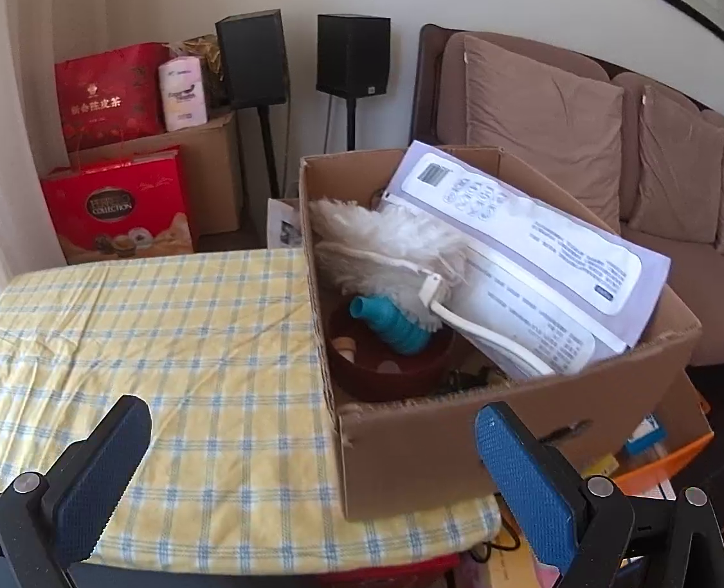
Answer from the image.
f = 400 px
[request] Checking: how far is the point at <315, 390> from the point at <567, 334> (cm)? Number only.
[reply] 21.8
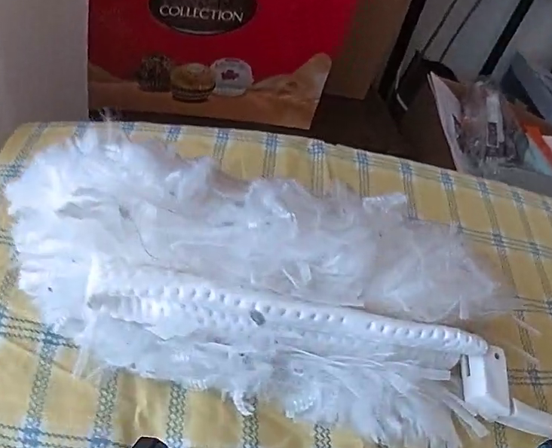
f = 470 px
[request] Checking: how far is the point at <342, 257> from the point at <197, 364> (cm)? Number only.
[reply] 6.0
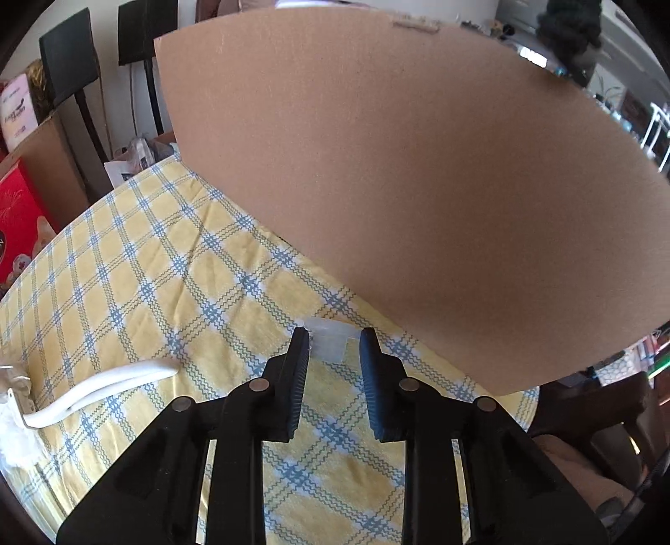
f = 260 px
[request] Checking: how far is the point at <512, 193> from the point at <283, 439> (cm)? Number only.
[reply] 9.6
